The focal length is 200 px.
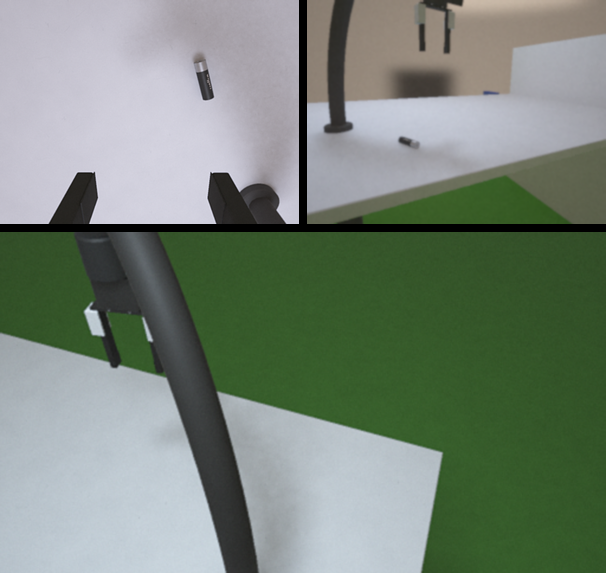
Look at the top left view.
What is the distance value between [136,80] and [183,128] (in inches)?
5.34

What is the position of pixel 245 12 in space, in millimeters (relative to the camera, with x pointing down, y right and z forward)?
(-163, 156, 327)

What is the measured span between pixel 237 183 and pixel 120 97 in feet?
1.065

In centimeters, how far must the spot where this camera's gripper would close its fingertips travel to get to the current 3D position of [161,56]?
26.8

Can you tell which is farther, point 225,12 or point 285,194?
point 285,194

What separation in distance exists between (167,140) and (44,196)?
1.035ft

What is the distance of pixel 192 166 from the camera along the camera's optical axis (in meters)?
0.434

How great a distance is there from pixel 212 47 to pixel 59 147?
1.170ft

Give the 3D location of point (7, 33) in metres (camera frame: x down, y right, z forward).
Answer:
(-0.132, -0.239, 0.338)

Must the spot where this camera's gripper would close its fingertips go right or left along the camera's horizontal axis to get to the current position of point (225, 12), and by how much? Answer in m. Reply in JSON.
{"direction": "right", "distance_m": 0.121}

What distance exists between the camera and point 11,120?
0.394 metres

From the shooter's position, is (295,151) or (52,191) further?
(52,191)

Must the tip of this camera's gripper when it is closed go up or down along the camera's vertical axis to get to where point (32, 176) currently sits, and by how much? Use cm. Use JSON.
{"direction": "down", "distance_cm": 9.8}

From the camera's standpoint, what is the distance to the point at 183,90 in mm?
374

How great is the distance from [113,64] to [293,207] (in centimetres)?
52.7

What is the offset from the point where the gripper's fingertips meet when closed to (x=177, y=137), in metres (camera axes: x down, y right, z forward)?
(0.006, 0.054, 0.282)

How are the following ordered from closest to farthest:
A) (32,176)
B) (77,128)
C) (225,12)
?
1. (225,12)
2. (77,128)
3. (32,176)

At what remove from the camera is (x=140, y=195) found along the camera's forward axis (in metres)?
0.462

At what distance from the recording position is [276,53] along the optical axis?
1.151 feet

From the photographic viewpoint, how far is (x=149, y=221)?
49.0cm

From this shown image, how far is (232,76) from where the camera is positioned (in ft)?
1.198

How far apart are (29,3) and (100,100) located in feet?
0.626

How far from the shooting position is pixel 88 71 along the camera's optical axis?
361mm

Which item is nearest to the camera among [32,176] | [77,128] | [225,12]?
[225,12]

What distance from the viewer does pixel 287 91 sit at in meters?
0.375

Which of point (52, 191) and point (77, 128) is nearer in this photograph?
point (77, 128)

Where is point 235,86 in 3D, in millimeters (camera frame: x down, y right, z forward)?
(-48, 159, 371)
